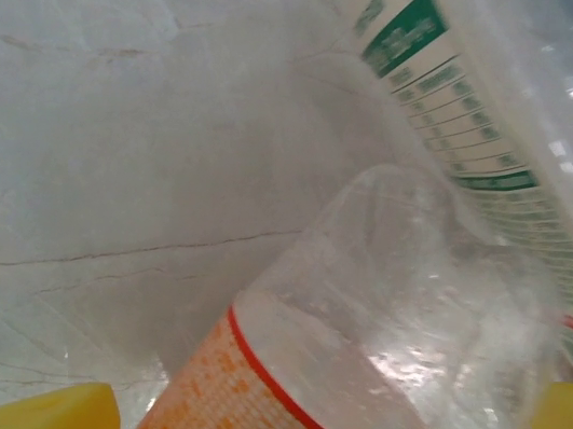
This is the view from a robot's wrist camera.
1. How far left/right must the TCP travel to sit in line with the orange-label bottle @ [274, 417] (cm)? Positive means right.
-0.9
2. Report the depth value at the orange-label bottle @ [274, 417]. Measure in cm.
7.0
